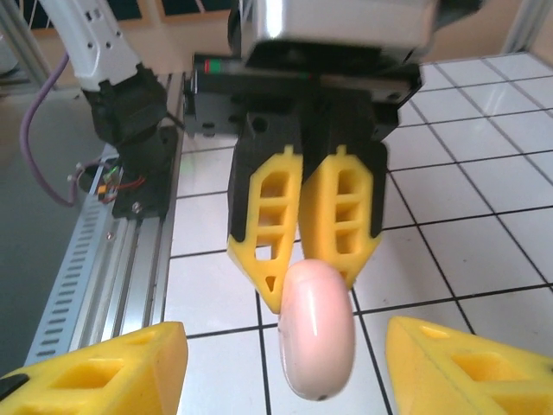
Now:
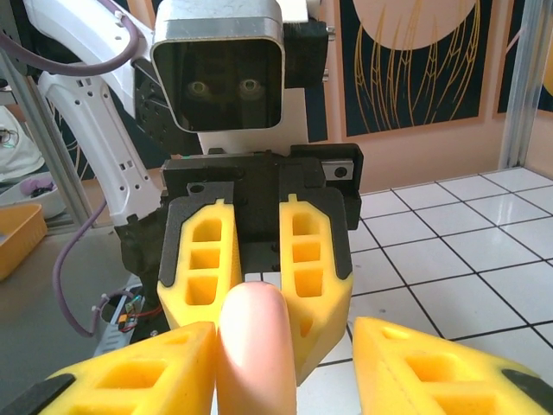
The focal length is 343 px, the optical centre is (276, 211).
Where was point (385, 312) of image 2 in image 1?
hidden
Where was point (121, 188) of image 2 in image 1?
[89, 46]
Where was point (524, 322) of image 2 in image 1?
[490, 211]
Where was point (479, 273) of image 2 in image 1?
[461, 163]
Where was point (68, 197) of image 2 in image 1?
[18, 49]
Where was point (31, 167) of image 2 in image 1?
out of view
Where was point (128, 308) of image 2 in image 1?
[106, 179]
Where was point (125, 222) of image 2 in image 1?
[97, 88]
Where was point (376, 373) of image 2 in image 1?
on the gripper
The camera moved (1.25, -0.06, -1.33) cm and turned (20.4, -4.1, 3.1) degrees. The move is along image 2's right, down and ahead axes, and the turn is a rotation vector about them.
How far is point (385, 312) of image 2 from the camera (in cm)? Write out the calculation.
In image 1: hidden, so can't triangulate
Estimated depth ≈ 43.5 cm
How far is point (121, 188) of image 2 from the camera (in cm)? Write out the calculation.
In image 1: (89, 46)
Lens distortion: small
Without the rotation = (89, 46) rotated by (-20.4, 4.1, -3.1) degrees = (130, 190)
Shift in x = 130 - 121 = 9 px, too small to triangulate
Estimated depth ≈ 41.8 cm
